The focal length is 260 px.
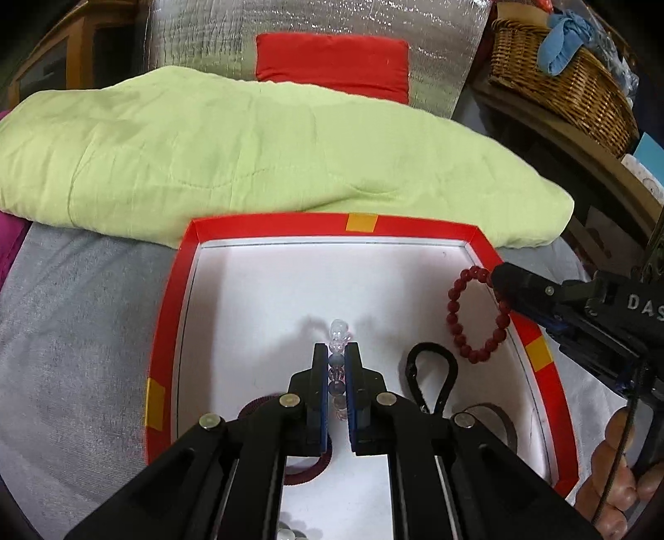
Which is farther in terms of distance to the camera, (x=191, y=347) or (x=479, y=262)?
(x=479, y=262)

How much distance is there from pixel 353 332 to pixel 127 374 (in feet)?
0.511

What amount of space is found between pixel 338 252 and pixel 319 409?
14.4cm

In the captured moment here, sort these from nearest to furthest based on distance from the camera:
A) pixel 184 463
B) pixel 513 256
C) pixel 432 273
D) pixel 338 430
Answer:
pixel 184 463 → pixel 338 430 → pixel 432 273 → pixel 513 256

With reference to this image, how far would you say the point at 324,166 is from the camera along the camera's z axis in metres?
0.193

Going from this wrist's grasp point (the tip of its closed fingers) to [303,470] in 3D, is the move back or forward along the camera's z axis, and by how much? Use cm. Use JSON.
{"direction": "back", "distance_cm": 2.8}

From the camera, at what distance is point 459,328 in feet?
0.561

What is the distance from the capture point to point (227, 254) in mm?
187

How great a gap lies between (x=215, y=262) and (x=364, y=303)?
11.6 centimetres

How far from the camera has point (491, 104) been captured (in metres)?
0.524

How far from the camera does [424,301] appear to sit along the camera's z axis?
0.188m

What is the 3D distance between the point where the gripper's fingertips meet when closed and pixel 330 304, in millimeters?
48

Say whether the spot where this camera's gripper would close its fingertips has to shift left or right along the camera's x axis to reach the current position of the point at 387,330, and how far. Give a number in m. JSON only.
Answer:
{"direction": "right", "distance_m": 0.038}

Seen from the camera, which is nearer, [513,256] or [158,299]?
[158,299]

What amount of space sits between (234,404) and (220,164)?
0.165m

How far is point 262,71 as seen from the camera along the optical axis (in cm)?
46.7

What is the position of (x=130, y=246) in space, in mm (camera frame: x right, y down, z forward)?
(-185, -36, 178)

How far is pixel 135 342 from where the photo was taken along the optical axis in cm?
13.4

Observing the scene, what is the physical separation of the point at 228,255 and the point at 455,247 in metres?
0.216

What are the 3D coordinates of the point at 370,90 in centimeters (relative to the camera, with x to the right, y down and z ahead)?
(9.9, -48.7, 49.7)

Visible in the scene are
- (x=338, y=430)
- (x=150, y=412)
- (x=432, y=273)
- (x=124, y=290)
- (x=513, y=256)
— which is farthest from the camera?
(x=513, y=256)

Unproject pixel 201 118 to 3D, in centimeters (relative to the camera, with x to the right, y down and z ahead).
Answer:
(-11.2, -14.3, 16.3)

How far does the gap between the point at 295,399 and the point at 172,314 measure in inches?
4.06

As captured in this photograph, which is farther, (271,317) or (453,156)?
(453,156)

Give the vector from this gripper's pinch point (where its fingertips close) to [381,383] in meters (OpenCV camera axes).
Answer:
(0.019, 0.002, -0.040)

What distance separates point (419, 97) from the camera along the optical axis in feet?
1.946

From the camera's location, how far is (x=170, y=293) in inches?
5.31
